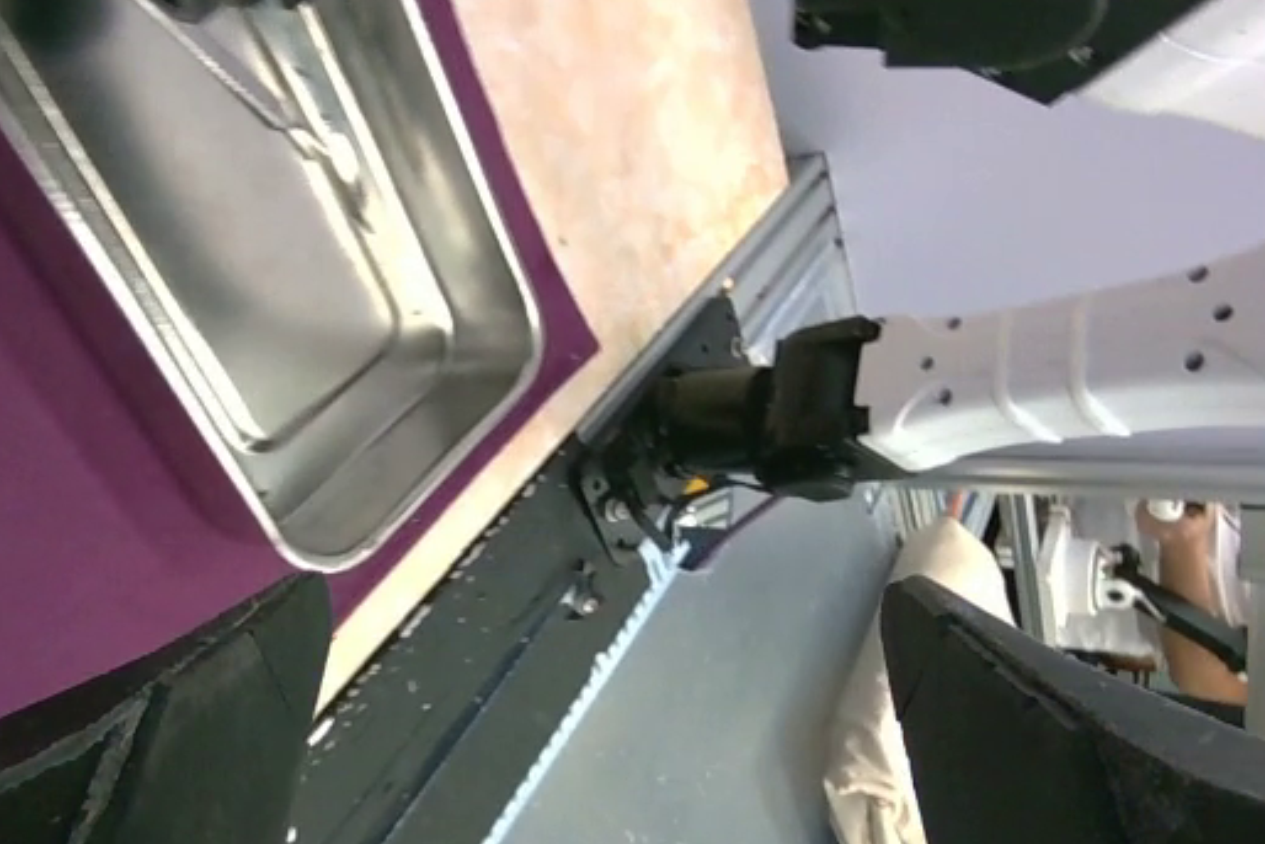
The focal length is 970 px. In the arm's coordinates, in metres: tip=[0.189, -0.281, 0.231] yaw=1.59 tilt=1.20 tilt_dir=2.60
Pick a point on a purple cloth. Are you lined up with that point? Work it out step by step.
Purple cloth: at (15, 500)
Where the gripper would land if lowered vertically: (10, 561)
Error right in the picture: about 0.000 m
Error up in the picture: about 0.018 m
Picture right, in the arm's axes = (cos(yaw), sin(yaw)) = (cos(1.59), sin(1.59)) = (-0.019, 1.000)
Picture up, in the arm's axes = (-sin(yaw), cos(yaw)) = (-1.000, -0.019)
Move = error right * picture right + error up * picture up = 0.000 * (-0.019, 1.000) + 0.018 * (-1.000, -0.019) = (-0.018, 0.000) m
Goal = tip + move = (0.189, -0.281) + (-0.018, 0.000) = (0.171, -0.281) m
Distance to move = sqrt((-0.018)^2 + 0.000^2) = 0.018 m
Lined up (within 0.02 m)? 0.018 < 0.02, so yes
